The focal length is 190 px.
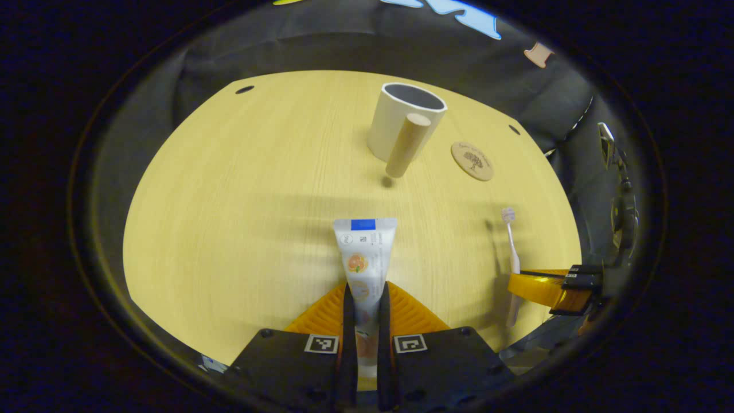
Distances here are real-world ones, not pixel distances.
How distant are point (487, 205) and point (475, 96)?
53.0cm

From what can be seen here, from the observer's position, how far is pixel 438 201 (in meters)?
0.232

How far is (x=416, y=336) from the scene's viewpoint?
6.5 centimetres

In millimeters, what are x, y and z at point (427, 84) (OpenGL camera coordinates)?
(199, 461, -436)

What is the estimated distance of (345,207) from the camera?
0.209 m

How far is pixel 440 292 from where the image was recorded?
0.176 metres

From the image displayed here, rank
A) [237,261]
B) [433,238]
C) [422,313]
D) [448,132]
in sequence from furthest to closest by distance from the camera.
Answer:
[448,132], [433,238], [237,261], [422,313]

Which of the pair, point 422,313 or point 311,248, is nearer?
point 422,313

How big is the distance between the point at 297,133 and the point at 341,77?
314 mm

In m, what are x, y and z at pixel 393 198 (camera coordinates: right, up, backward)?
(0.034, 0.017, -0.224)

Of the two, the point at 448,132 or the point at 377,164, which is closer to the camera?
the point at 377,164

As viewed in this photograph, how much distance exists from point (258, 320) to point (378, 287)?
0.472 feet

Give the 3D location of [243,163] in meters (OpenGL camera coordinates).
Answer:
(-0.179, 0.077, -0.217)

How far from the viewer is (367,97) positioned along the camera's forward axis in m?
0.338

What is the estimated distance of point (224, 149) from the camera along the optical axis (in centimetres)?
22.4

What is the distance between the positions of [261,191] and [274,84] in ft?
1.376

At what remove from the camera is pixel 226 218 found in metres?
0.179

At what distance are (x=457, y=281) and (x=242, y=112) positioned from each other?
1.695 ft

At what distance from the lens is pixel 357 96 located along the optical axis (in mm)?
336

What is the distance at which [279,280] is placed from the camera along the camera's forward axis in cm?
16.1

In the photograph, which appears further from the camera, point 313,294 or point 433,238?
point 433,238

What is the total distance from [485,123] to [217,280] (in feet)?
2.250

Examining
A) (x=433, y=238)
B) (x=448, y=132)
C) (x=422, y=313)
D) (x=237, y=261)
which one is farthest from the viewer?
(x=448, y=132)
